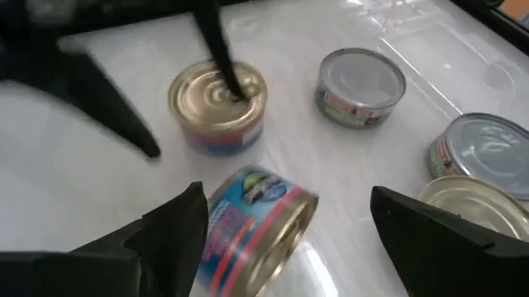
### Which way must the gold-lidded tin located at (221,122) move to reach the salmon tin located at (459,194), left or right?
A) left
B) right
B)

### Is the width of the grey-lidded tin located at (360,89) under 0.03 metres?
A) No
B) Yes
A)

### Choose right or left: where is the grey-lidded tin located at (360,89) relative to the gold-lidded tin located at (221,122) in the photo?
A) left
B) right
B)

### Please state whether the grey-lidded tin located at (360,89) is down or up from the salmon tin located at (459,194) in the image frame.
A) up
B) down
A)

